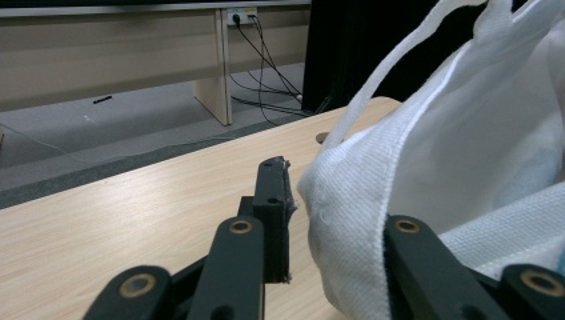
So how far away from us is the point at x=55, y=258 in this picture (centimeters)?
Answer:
Approx. 29.9 cm
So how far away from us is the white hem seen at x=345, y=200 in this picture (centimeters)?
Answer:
Approx. 7.8 cm
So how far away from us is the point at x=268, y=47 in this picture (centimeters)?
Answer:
Approx. 172.5 cm
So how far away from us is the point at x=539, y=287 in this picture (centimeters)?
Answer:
Approx. 5.3 cm
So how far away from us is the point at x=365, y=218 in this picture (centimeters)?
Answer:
Approx. 7.2 cm
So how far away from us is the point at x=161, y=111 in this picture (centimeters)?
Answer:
Approx. 215.5 cm
